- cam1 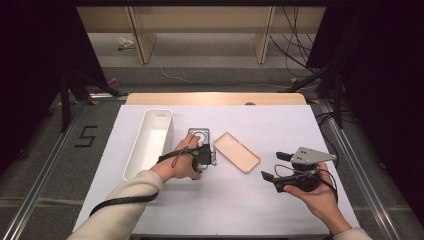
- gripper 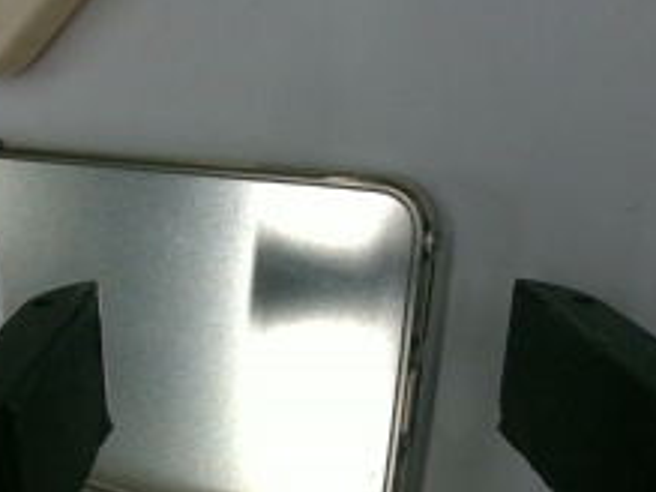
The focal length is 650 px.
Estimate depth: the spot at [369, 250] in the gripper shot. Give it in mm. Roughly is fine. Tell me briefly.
Around 129mm.

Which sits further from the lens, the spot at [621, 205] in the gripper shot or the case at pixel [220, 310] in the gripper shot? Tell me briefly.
That's the case at pixel [220, 310] in the gripper shot.

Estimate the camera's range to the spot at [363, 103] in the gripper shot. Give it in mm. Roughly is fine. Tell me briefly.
Maybe 127mm.

